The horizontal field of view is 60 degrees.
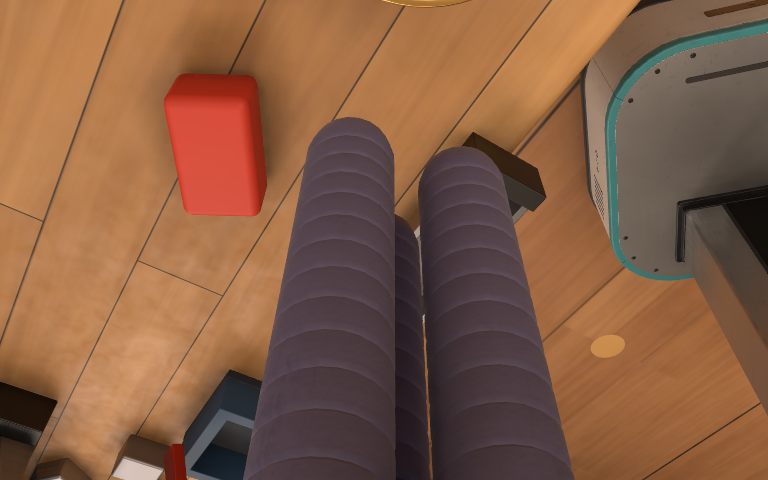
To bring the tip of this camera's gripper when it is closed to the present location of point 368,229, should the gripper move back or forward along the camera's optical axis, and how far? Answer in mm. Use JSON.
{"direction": "back", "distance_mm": 41}

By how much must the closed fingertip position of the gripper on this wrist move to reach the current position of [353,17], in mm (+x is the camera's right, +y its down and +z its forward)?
(-26, -155, 361)

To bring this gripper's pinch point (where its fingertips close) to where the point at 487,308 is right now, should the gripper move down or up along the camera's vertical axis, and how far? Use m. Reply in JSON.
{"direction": "down", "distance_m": 0.022}

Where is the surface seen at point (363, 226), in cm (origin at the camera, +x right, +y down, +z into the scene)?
(-0.3, -0.2, 9.9)

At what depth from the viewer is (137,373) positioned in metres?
0.757

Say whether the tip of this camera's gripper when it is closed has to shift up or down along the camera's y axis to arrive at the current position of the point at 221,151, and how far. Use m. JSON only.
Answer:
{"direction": "up", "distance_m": 0.056}

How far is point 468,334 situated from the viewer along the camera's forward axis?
91mm

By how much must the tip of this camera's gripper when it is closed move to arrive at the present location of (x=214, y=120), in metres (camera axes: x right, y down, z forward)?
(-0.130, -0.077, 0.360)

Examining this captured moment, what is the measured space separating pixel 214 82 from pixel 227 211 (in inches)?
4.15

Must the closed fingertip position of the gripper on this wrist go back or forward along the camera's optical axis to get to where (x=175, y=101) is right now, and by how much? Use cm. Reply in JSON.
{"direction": "forward", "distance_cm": 35.2}

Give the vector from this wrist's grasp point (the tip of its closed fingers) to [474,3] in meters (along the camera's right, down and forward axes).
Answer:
(0.064, -0.162, 0.353)

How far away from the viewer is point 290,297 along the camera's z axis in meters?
0.089

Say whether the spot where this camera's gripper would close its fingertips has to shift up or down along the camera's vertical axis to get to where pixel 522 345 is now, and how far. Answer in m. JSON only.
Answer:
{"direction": "down", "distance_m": 0.027}

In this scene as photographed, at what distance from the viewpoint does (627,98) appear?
1063 mm

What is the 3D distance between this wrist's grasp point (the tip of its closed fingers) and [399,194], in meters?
0.461

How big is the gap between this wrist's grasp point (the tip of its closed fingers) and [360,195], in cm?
3.6

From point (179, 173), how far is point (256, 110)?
8.0 centimetres

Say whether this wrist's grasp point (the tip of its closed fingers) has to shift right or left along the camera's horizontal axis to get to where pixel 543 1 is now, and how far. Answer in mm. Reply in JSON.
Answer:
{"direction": "right", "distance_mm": 115}

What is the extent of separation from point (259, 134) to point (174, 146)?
68 mm

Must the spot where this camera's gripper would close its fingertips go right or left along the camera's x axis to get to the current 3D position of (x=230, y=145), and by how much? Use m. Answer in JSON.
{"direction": "left", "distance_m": 0.121}
